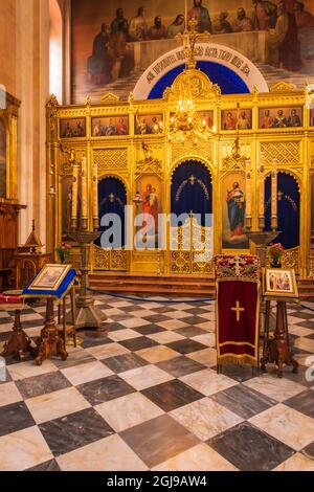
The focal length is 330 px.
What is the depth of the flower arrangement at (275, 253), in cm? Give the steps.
Opposite edges: (275, 242), (275, 267)
Actual size ≈ 36.5 cm
Size in the image = 267 - 242 = 25 px
Depth = focal length * actual size / size in the image = 330 * 36.5 / 25 = 481.8 cm
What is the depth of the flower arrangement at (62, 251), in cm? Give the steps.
Opposite edges: (63, 242), (63, 263)
Actual size ≈ 32.1 cm
Size in the image = 263 - 242 = 21 px
Depth = focal length * actual size / size in the image = 330 * 32.1 / 21 = 504.4 cm
